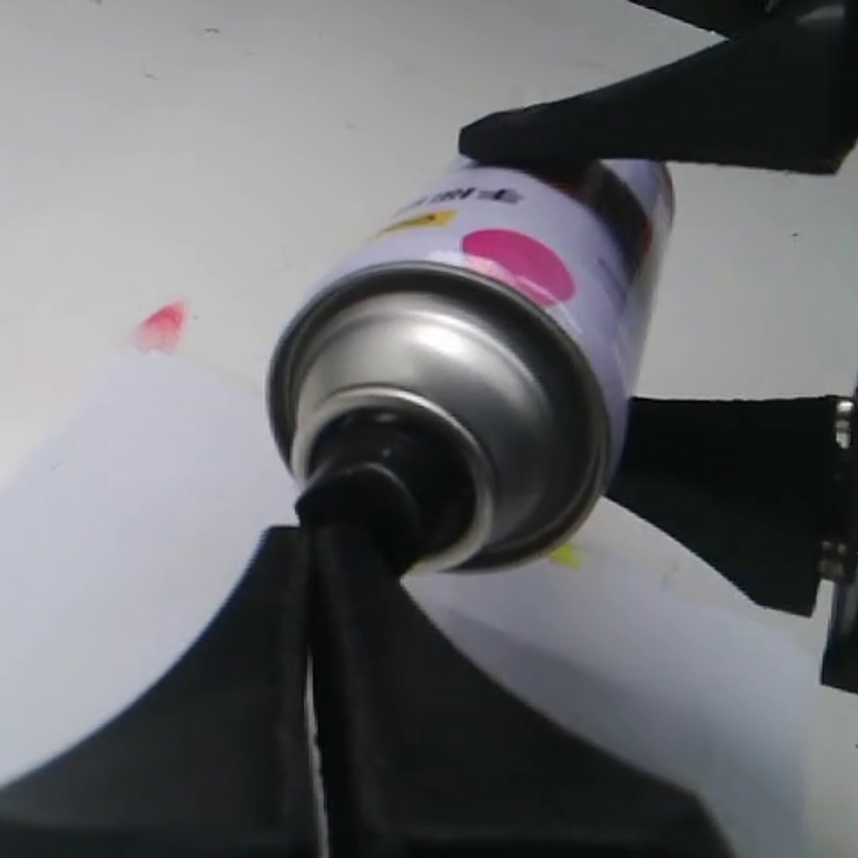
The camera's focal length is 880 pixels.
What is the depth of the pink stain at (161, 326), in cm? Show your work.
Actual span ≈ 1.6 cm
Opposite edges: (138, 326), (185, 326)
Span in the image = 185 - 138 = 47 px
Depth = focal length · actual span / span in the image = 880 · 1.6 / 47 = 30.0 cm
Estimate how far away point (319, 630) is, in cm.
9.8
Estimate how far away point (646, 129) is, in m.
0.150
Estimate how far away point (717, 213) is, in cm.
44.5
